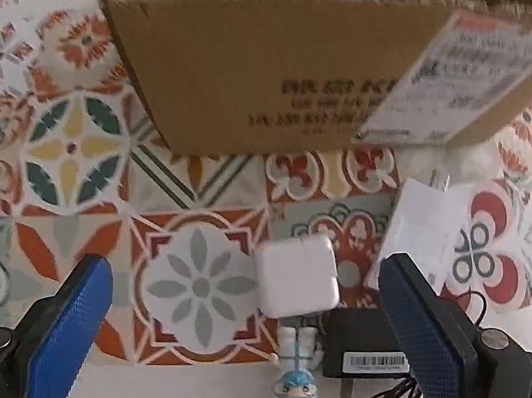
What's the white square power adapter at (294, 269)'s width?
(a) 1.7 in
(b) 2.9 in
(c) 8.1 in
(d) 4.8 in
(a)
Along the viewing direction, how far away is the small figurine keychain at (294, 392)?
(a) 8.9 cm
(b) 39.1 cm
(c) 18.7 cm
(c)
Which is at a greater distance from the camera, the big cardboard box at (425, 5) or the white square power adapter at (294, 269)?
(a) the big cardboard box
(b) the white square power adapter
(b)
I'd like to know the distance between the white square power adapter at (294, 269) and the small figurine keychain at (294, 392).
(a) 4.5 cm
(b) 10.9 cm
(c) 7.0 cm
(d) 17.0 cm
(c)
